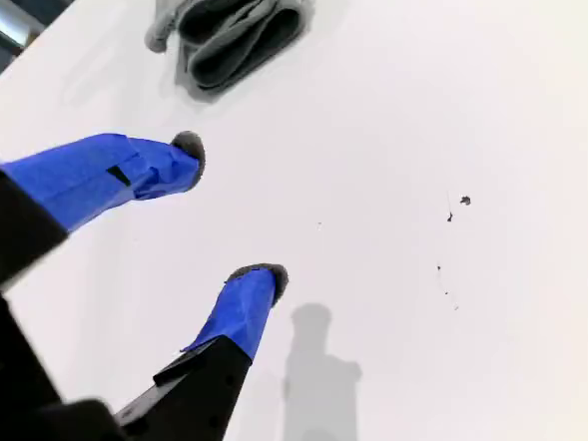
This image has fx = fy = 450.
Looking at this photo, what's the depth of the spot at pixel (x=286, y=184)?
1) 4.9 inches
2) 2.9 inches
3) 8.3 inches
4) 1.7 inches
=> 3
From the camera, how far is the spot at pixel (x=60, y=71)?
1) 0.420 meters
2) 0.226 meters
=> 1
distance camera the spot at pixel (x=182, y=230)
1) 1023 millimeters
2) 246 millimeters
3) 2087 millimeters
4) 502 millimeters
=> 2
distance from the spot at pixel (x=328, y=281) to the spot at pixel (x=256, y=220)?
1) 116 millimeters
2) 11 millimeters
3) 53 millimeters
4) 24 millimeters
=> 3
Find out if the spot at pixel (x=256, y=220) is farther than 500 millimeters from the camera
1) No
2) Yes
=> 1
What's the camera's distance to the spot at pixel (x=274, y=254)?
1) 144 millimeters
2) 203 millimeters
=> 2
